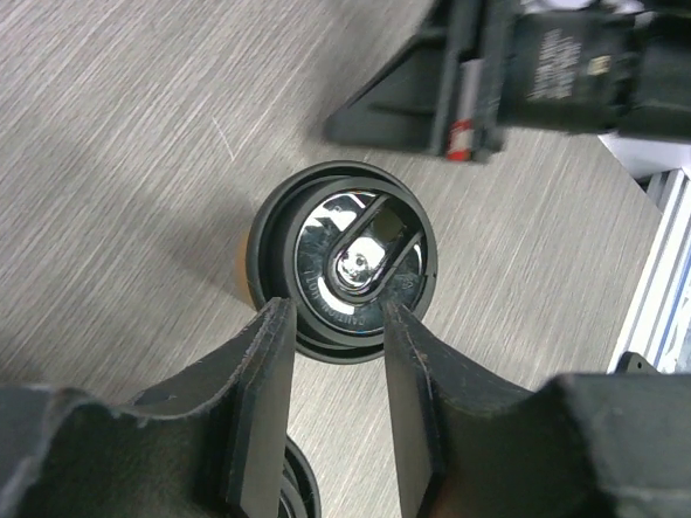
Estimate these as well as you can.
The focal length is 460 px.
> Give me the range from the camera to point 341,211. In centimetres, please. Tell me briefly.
Maybe 18.9 cm.
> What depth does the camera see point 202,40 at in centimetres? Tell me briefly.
Roughly 27.1 cm.
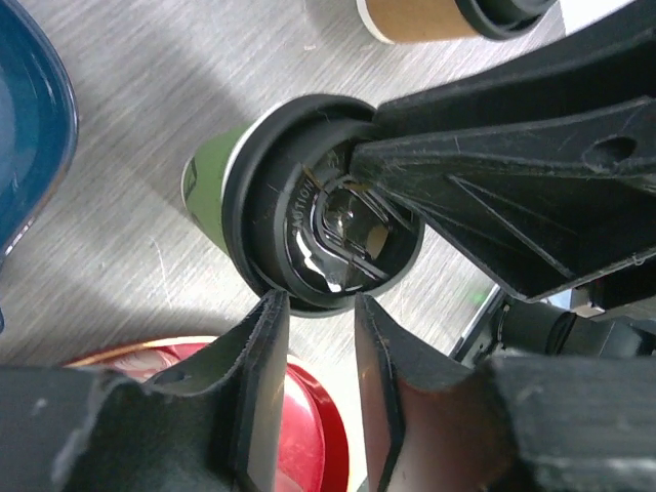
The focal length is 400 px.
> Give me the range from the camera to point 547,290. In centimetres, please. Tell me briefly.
Maybe 12.9 cm.
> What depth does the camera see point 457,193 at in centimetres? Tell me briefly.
Roughly 12.7 cm.
